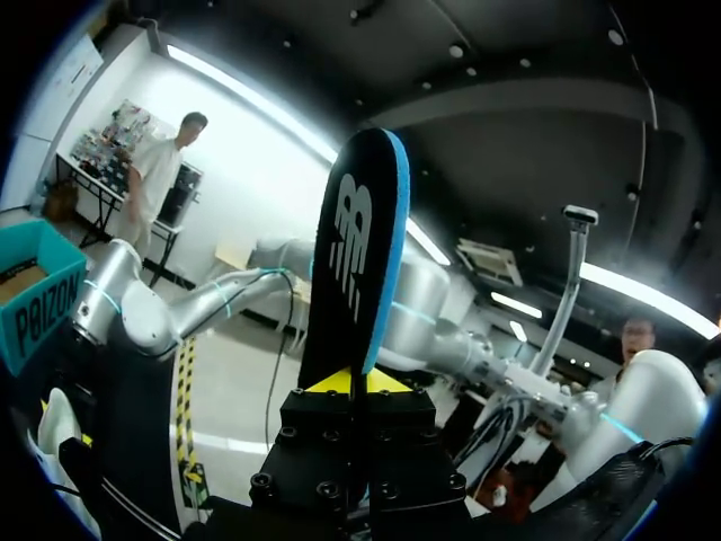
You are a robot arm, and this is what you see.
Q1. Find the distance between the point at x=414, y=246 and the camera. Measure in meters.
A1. Approximately 4.214 m.

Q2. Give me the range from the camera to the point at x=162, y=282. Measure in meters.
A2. Approximately 2.198 m.

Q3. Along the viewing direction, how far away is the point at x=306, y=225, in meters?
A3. Approximately 3.133 m.

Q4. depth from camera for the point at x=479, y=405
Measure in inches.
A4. Approximately 33.6 in.

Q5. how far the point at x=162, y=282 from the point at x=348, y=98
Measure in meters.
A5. Approximately 3.371 m.

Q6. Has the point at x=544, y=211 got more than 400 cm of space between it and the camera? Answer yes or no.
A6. No.

